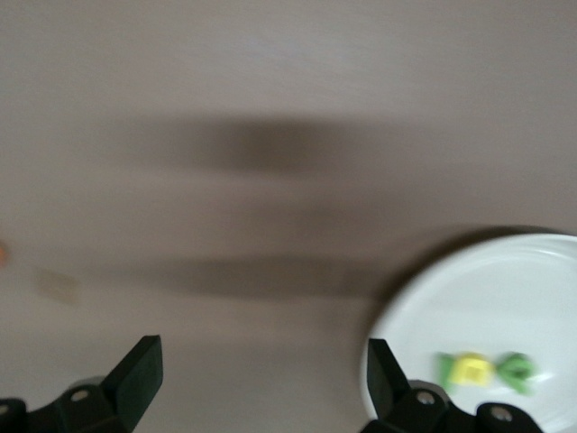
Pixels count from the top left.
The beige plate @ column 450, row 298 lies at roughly 239 mm from the camera.
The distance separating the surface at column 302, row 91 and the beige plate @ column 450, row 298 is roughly 169 mm.
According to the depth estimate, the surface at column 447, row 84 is 201 mm from the camera.
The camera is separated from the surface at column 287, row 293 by 247 mm.
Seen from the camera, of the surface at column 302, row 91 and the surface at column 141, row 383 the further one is the surface at column 302, row 91.
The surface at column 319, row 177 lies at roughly 220 mm from the camera.
